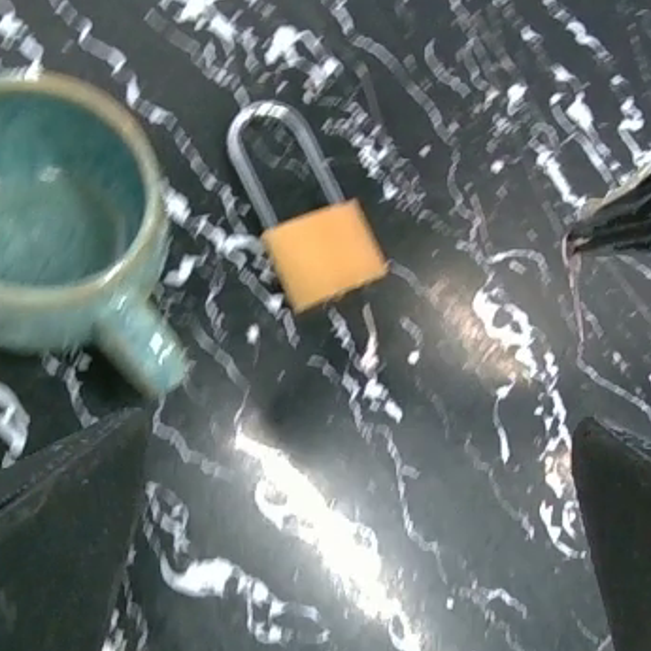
[request] For someone facing the lens head-on, which arm, right or left, could reach the teal mug without crossing their body?
[reply] right
[request] Would choosing the yellow padlock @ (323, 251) be an error if the request was for whichever of the yellow padlock and the teal mug is further left in the image?
[reply] yes
